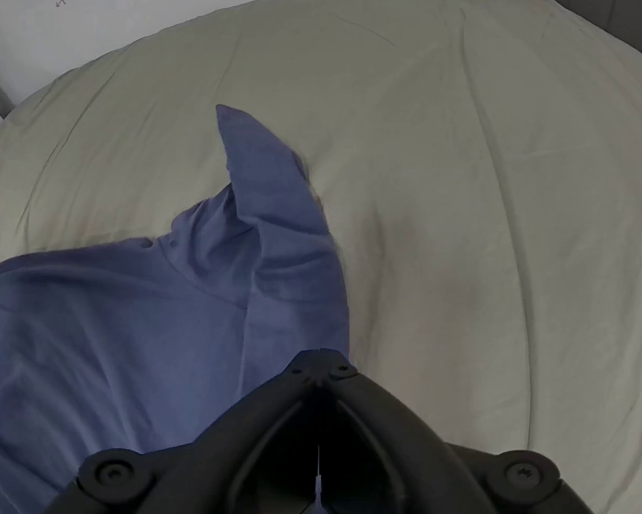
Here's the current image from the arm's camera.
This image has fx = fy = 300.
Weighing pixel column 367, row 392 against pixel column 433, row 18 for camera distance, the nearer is pixel column 367, row 392.
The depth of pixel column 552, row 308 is 17.0 cm.
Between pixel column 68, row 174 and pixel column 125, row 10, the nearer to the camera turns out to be pixel column 68, row 174.
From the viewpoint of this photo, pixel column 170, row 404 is 17.6 cm away.
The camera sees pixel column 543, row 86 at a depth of 25.9 cm.
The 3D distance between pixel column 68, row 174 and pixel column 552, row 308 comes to 57.7 cm.
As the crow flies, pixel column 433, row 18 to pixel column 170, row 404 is 61.9 cm.
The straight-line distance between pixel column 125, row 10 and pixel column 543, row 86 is 112.3 cm.
